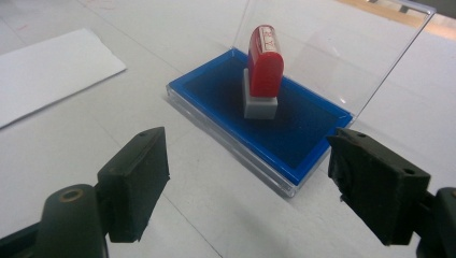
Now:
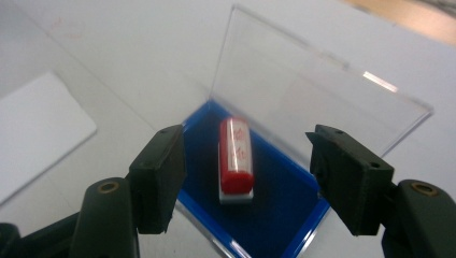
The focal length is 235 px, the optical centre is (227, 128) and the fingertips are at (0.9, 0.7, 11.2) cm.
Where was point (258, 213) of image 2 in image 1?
[281, 127]
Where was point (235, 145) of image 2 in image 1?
[267, 40]
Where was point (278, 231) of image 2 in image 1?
[300, 141]
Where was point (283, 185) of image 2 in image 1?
[303, 109]
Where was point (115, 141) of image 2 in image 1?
[143, 77]
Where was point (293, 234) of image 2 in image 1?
[313, 144]
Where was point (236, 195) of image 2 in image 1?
[262, 99]
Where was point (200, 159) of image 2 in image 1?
[225, 90]
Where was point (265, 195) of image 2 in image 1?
[286, 113]
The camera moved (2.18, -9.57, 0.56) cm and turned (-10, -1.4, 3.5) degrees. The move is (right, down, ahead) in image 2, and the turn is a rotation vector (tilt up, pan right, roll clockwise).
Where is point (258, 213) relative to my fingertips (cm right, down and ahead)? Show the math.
In image 1: (281, 127)
Lens distortion: small
Without the rotation = (281, 127) rotated by (10, 1.4, -3.5) degrees = (287, 82)
Parallax in y = 82 - 213 = -131 px
Pixels from centre = 82 - 128 = -46 px
Depth = (focal length × move down - pixels from centre × move ahead) / parallax = (235 × (-9.57) - (-46) × 0.56) / (-131) = (-2248.95 - (-25.76)) / (-131) = -2223.19 / (-131) = 17.0 cm
Right of the camera = (x - centre x) × depth / focal length = (258 - 227) × 17.0 / 235 = 2.2 cm
Down from the camera = (y - centre y) × depth / focal length = (213 - 128) × 17.0 / 235 = 6.1 cm
From the fingertips = (right, down, depth) - fingertips = (2.2, 6.1, 17.0) - (0.9, 0.7, 11.2) = (1.3, 5.4, 5.8) cm
Is that point where the fingertips would close? no
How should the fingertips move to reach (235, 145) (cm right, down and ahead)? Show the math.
In image 1: (267, 40)
Lens distortion: small
Without the rotation = (267, 40) rotated by (10, 1.4, -3.5) degrees = (269, -14)
Parallax in y = -14 - 145 = -159 px
Pixels from centre = -14 - 128 = -142 px
Depth = (focal length × move down - pixels from centre × move ahead) / parallax = (235 × (-9.57) - (-142) × 0.56) / (-159) = (-2248.95 - (-79.52)) / (-159) = -2169.43 / (-159) = 13.6 cm
Right of the camera = (x - centre x) × depth / focal length = (235 - 227) × 13.6 / 235 = 0.5 cm
Down from the camera = (y - centre y) × depth / focal length = (145 - 128) × 13.6 / 235 = 1.0 cm
From the fingertips = (right, down, depth) - fingertips = (0.5, 1.0, 13.6) - (0.9, 0.7, 11.2) = (-0.4, 0.3, 2.4) cm
Is that point where the fingertips would close? no
